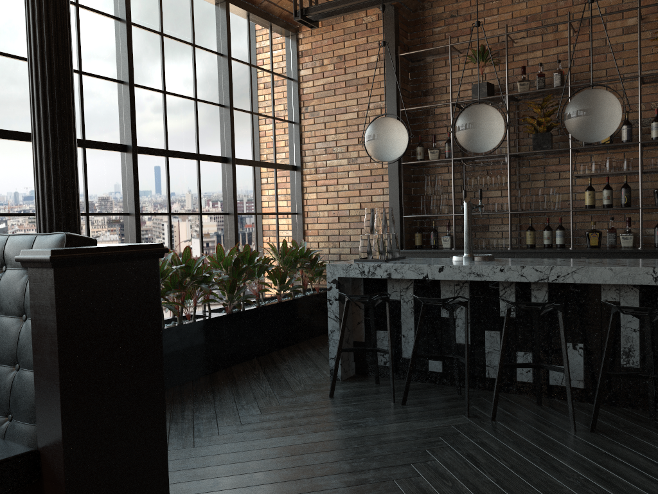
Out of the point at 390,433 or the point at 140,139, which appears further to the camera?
the point at 140,139

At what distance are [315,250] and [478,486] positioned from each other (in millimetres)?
4014

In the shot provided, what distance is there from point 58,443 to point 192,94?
13.4 feet

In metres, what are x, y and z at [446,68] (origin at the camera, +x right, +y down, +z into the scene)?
(1.28, -1.94, 6.20)

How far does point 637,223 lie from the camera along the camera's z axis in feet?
17.5

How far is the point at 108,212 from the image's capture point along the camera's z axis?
4531 mm

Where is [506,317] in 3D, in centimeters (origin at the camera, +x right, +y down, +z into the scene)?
(109, 43, 351)

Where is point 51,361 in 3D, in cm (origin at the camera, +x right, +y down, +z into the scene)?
(-89, 36, 182)

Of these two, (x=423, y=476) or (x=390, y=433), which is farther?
(x=390, y=433)

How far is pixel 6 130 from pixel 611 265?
157 inches

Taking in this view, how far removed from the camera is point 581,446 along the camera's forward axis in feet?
9.81

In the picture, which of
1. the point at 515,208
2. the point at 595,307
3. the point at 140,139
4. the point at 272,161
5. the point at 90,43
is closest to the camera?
the point at 595,307

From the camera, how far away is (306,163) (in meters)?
6.72

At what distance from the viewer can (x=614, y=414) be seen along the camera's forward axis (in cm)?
344

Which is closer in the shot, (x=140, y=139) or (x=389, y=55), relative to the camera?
(x=140, y=139)

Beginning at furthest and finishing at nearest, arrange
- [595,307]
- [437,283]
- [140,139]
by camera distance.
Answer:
[140,139]
[437,283]
[595,307]

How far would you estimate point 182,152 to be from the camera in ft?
17.1

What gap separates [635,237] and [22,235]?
4.92 m

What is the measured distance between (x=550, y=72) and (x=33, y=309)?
17.4 feet

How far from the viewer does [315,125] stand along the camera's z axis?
21.7ft

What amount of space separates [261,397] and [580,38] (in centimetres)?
447

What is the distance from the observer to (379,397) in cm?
393

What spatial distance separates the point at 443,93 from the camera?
246 inches
